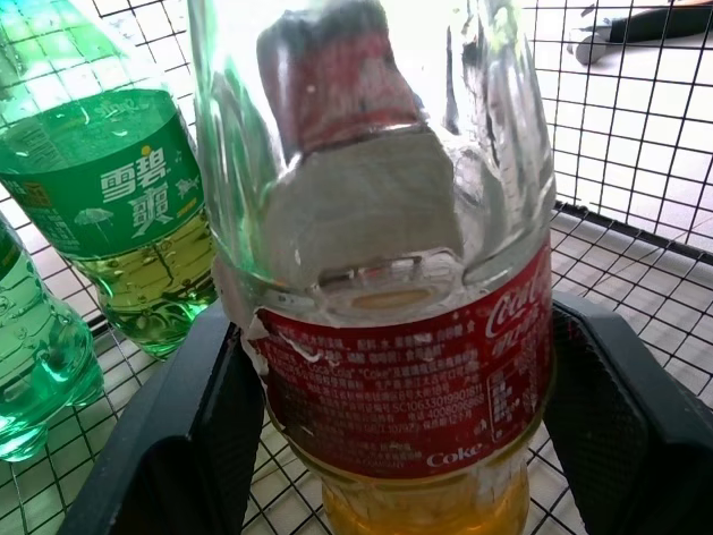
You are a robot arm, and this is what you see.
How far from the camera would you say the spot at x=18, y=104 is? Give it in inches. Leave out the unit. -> 4.8
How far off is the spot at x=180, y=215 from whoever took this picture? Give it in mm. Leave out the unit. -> 152
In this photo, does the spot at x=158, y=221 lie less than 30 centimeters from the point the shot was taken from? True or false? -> true
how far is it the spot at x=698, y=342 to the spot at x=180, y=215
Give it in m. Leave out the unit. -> 0.198
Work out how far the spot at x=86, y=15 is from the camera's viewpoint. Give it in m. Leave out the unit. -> 0.132
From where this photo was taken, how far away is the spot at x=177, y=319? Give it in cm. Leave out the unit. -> 17.3
